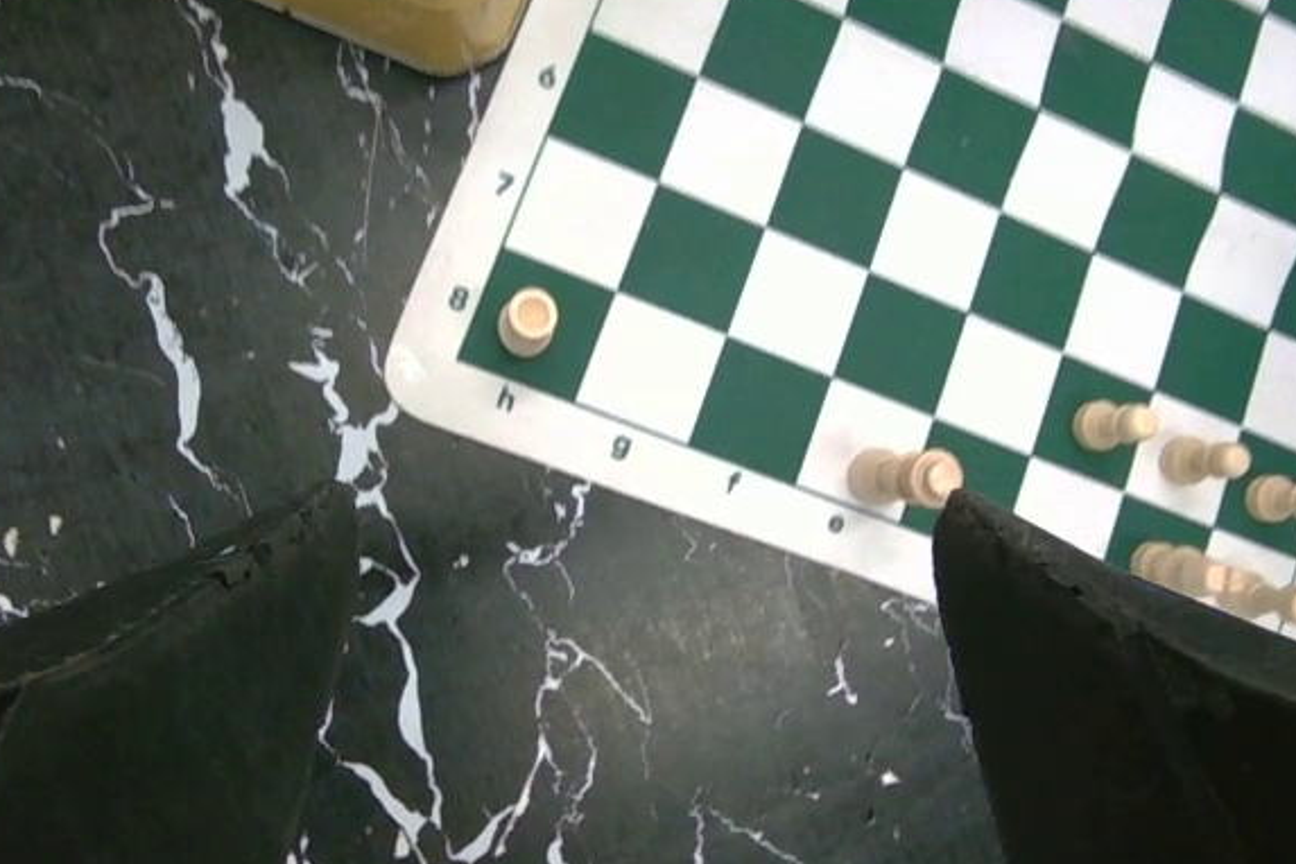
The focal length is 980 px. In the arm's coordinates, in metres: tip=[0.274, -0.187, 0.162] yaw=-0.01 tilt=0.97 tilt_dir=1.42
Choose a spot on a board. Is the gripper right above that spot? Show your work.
Board: at (973, 132)
Spot straight below the gripper: (549, 489)
Gap right in the image ≈ 0.139 m
Gap up in the image ≈ 0.118 m
Image right, in the arm's axes = (cos(yaw), sin(yaw)) = (cos(-0.01), sin(-0.01)) = (1.000, -0.010)
Image up, in the arm's axes = (-sin(yaw), cos(yaw)) = (0.010, 1.000)
Move = gap right · image right + gap up · image up = 0.139 · (1.000, -0.010) + 0.118 · (0.010, 1.000) = (0.140, 0.117) m
Goal = tip + move = (0.274, -0.187) + (0.140, 0.117) = (0.414, -0.070) m
Distance to move = √(0.140² + 0.117²) = 0.182 m
Lined up (within 0.02 m)? 0.182 ≥ 0.02, so no
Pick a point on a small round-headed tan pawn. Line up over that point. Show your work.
Small round-headed tan pawn: at (1111, 426)
Spot straight below the gripper: (549, 489)
Gap right in the image ≈ 0.180 m
Gap up in the image ≈ 0.021 m
Image right, in the arm's axes = (cos(yaw), sin(yaw)) = (cos(-0.01), sin(-0.01)) = (1.000, -0.010)
Image up, in the arm's axes = (-sin(yaw), cos(yaw)) = (0.010, 1.000)
Move = gap right · image right + gap up · image up = 0.180 · (1.000, -0.010) + 0.021 · (0.010, 1.000) = (0.180, 0.019) m
Goal = tip + move = (0.274, -0.187) + (0.180, 0.019) = (0.454, -0.168) m
Distance to move = √(0.180² + 0.019²) = 0.181 m
Lined up already (within 0.02 m)? 0.181 ≥ 0.02, so no
